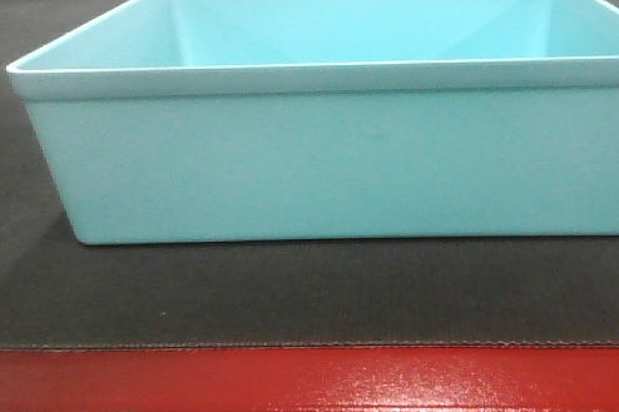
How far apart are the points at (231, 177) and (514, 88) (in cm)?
14.6
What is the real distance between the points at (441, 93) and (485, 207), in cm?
6.7
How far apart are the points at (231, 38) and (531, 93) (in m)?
0.305
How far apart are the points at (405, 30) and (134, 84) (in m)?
0.271
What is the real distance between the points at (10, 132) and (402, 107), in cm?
35.1
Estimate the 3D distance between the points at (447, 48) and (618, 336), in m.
0.306
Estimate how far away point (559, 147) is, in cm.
30.1
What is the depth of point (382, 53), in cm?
51.8
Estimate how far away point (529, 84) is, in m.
0.285
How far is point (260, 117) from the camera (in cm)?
29.7
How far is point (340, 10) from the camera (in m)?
0.506
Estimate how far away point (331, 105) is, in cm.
29.6
